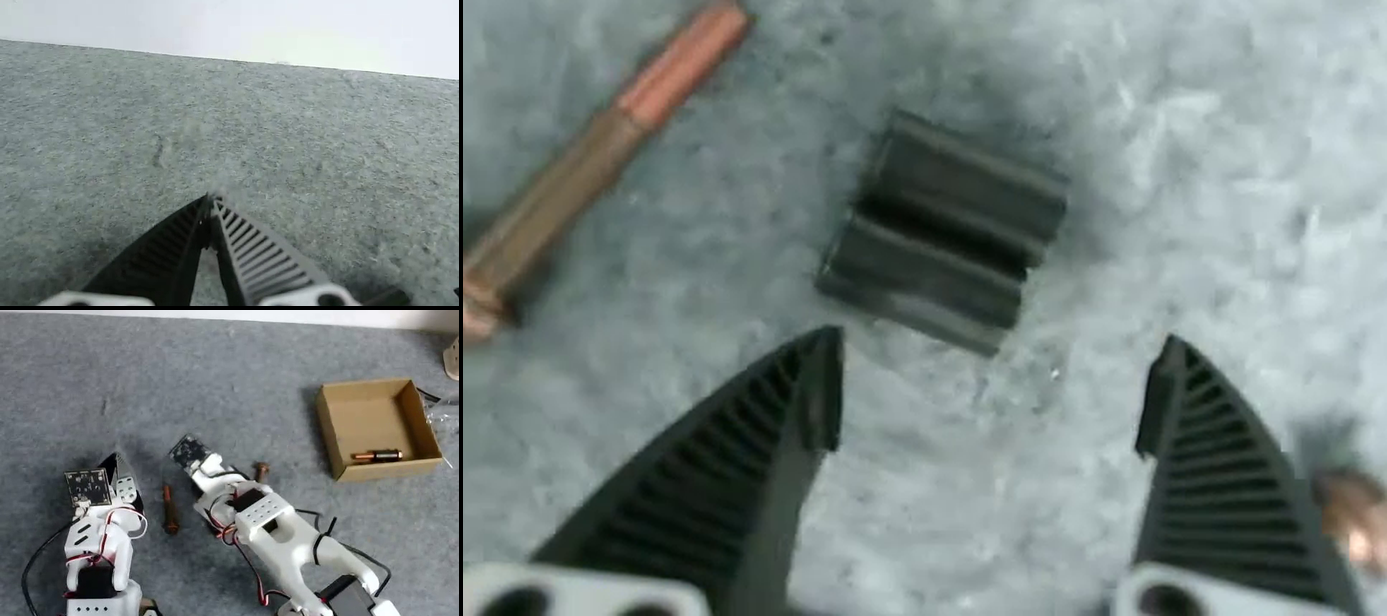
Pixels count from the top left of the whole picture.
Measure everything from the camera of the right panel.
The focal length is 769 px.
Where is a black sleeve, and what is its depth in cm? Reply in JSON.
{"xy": [945, 231], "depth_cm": 13.3}
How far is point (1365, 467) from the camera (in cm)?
14.6
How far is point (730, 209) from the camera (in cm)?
13.9
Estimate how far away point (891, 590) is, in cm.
13.7
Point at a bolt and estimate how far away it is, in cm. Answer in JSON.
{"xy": [579, 181], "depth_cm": 13.0}
